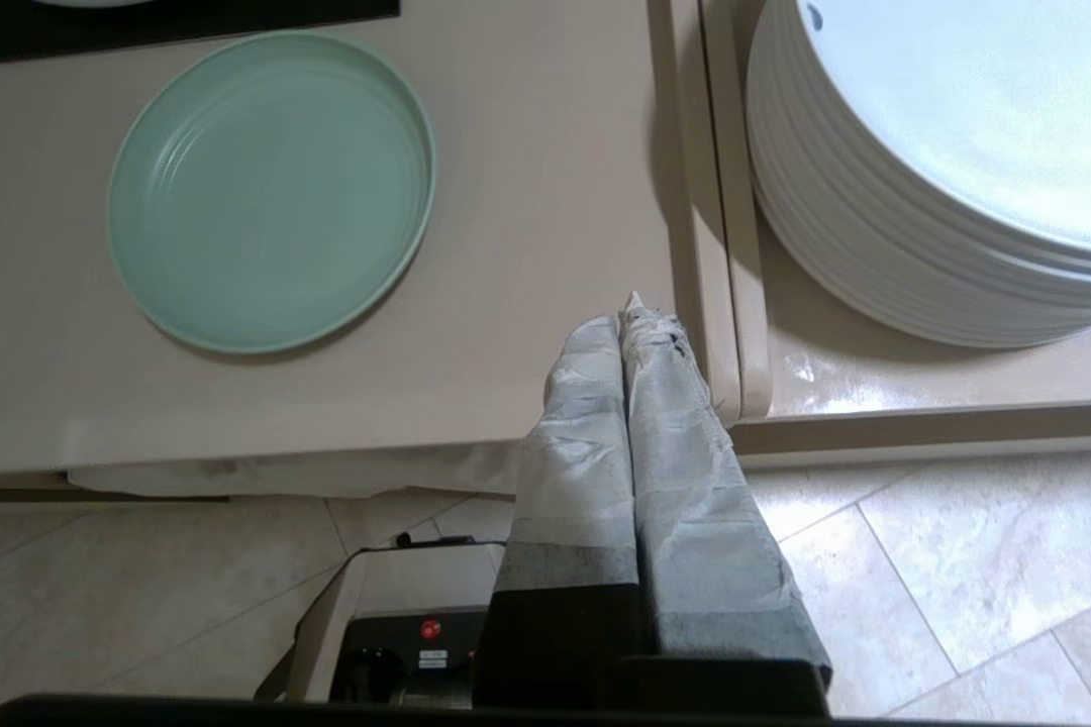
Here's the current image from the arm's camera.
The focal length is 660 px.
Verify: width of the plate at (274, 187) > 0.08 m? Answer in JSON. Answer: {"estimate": true}
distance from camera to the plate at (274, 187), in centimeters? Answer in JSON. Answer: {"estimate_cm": 36.1}
